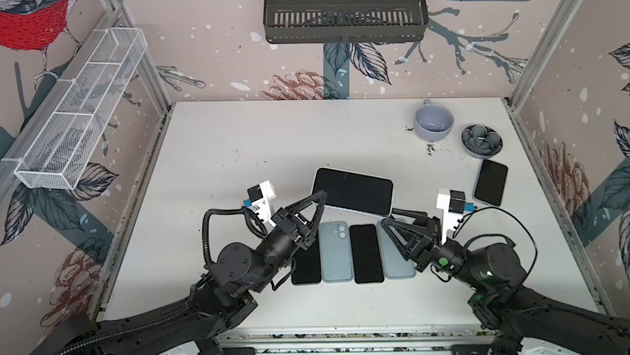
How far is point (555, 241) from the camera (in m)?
0.938
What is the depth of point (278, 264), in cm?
63.3
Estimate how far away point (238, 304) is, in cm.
60.6
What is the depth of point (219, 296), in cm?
60.1
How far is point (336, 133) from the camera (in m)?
1.171
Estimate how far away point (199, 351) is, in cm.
63.1
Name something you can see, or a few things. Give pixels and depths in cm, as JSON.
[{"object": "black phone", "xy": [367, 265], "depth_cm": 88.4}, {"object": "lavender cup", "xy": [433, 122], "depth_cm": 114.6}, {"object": "dark grey small bowl", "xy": [480, 141], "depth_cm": 111.7}, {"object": "black phone right side", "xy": [490, 187], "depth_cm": 101.7}]
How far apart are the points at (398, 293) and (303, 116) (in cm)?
61.2
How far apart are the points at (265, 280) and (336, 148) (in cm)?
56.6
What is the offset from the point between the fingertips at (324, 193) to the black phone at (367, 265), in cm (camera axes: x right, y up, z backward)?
10.6, -20.4, -19.6
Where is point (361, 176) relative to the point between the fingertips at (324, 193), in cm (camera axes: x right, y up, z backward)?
7.0, 3.0, -1.1
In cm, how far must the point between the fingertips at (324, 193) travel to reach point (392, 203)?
12.6
